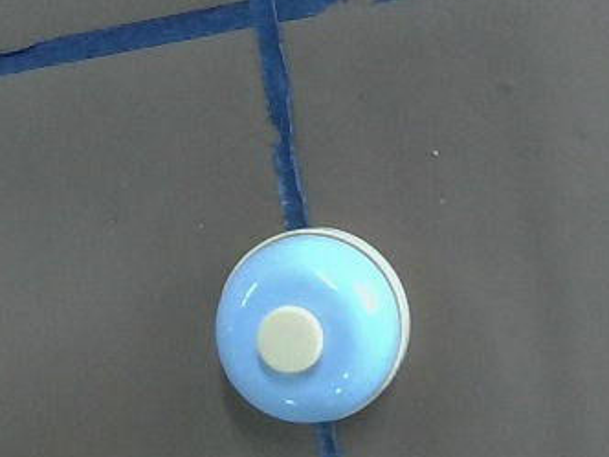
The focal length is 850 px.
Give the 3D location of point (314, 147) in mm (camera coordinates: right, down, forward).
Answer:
(4, -28, 298)

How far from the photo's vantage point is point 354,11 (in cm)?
29.4

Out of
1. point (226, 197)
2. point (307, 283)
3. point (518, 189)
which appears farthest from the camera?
point (226, 197)

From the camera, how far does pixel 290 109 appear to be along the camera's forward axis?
0.300 meters

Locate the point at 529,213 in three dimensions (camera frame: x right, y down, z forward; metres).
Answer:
(0.076, -0.005, 0.283)

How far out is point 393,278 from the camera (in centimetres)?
28.8

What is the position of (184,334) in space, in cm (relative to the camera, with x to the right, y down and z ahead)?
(-4.3, 3.8, 31.0)

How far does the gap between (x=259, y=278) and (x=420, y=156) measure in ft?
0.232

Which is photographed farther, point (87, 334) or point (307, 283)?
point (87, 334)

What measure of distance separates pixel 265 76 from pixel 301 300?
88 millimetres

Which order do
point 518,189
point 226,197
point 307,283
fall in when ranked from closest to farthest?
1. point 307,283
2. point 518,189
3. point 226,197

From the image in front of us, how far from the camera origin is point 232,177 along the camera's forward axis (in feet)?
1.000

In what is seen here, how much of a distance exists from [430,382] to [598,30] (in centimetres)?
13.3

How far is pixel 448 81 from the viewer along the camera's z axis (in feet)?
0.943

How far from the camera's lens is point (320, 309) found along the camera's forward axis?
0.259 meters

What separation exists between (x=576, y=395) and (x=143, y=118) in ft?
0.590

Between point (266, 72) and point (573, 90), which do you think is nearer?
point (573, 90)

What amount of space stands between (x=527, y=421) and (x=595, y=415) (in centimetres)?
2.2

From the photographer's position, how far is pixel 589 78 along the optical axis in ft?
0.909

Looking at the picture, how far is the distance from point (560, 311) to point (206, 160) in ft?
0.440

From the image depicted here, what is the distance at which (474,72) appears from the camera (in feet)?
0.937

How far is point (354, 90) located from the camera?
29.5cm
